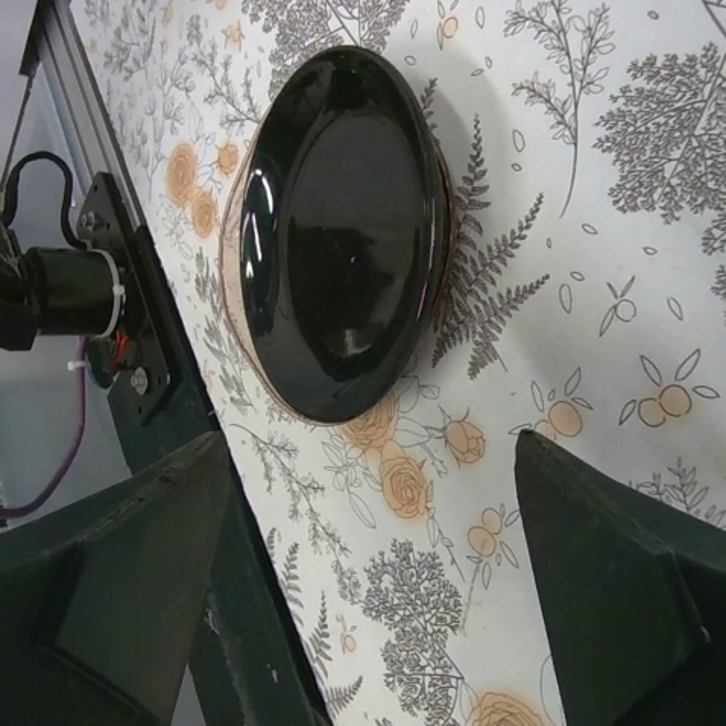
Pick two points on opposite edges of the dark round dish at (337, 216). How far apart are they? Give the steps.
True size: about 14.3 cm
Edge pixels: (280, 400), (395, 70)
Size in the image = sqrt((395 - 280)^2 + (400 - 70)^2) = 349 px
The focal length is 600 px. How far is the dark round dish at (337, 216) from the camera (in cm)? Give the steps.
Distance from the camera = focal length * true size / size in the image = 600 * 14.3 / 349 = 24.6 cm
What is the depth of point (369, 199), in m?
0.237
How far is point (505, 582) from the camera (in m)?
0.224
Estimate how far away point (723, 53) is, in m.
0.166
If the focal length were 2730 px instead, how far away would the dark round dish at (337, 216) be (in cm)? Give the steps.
Distance from the camera = focal length * true size / size in the image = 2730 * 14.3 / 349 = 111.9 cm
